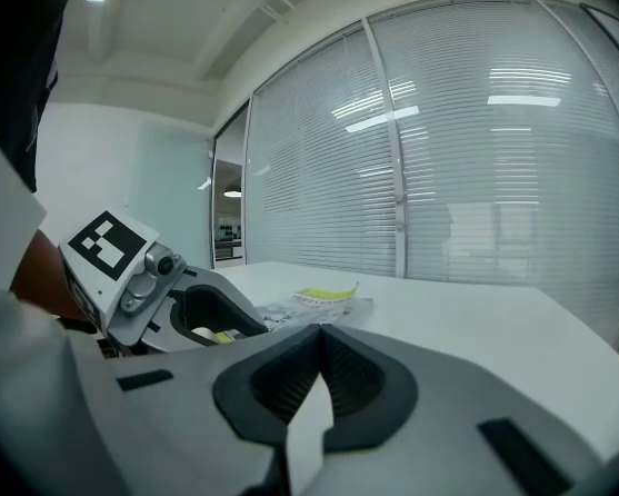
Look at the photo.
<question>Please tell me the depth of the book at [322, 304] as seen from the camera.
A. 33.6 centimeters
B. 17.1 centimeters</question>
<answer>A</answer>
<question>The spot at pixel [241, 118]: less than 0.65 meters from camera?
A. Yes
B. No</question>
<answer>B</answer>
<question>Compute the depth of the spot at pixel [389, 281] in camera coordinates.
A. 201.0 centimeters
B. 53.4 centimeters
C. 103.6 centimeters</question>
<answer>B</answer>
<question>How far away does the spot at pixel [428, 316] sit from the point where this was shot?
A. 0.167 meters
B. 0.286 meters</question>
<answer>B</answer>
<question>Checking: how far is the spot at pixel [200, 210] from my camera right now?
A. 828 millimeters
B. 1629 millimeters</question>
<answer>B</answer>
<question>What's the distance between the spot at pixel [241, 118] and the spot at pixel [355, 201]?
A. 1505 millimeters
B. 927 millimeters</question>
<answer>A</answer>
